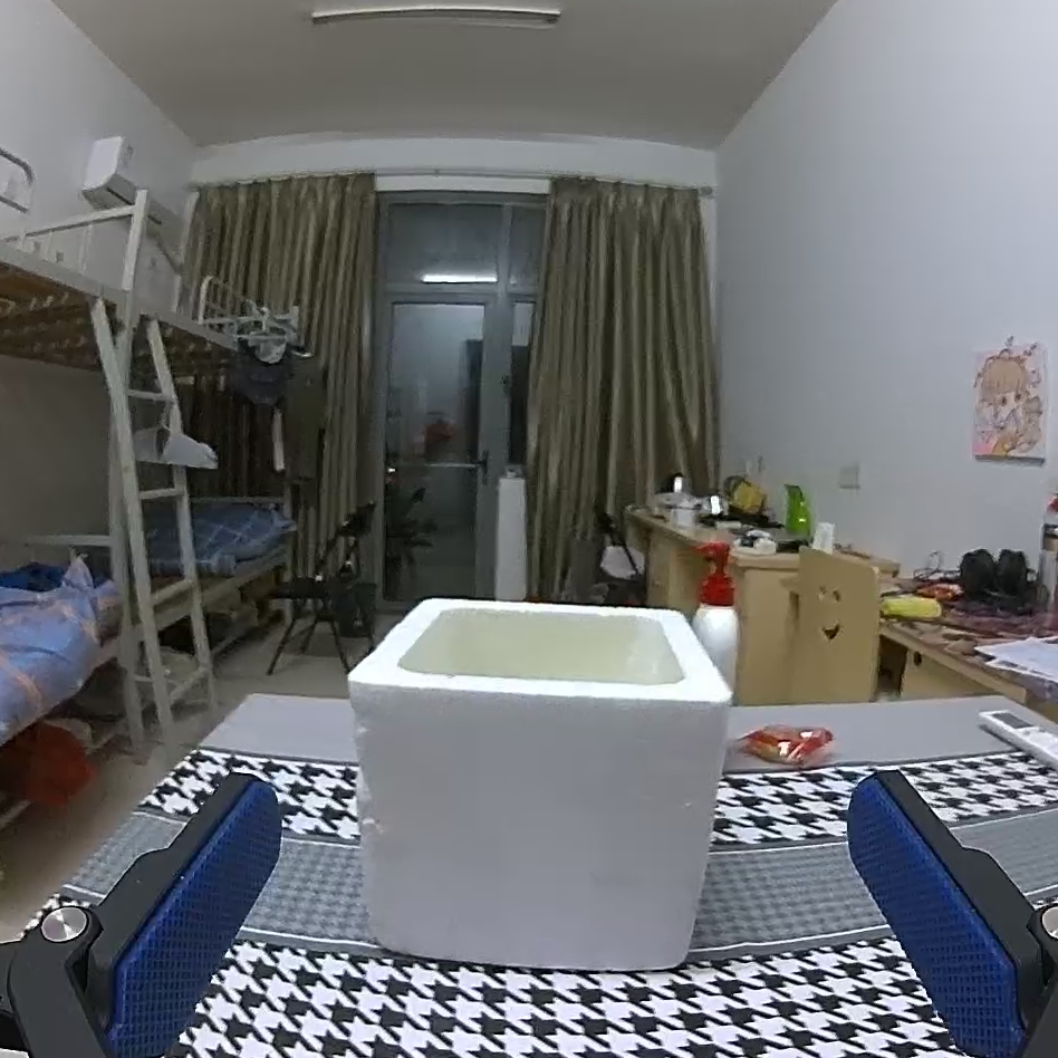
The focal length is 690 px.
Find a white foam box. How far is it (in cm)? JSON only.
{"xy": [541, 782], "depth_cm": 30.0}
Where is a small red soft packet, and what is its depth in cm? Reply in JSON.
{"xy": [787, 743], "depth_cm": 59.1}
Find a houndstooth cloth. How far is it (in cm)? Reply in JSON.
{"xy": [558, 1039], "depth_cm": 27.1}
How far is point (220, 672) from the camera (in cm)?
288.3
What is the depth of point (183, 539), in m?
2.02
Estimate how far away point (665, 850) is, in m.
0.30
